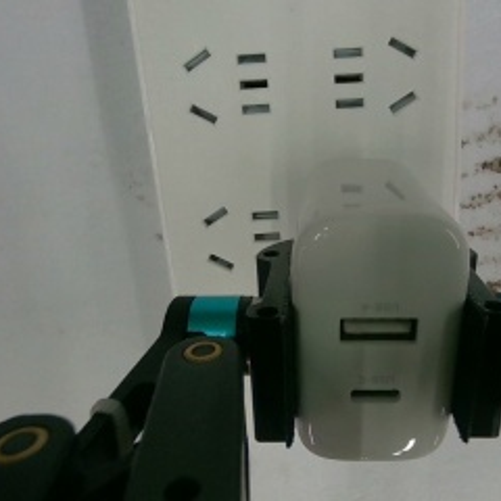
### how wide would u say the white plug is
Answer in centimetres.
The white plug: about 3.0 cm.

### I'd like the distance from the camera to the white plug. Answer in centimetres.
Looks like 7.9 cm.

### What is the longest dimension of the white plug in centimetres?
7.5 cm, roughly.

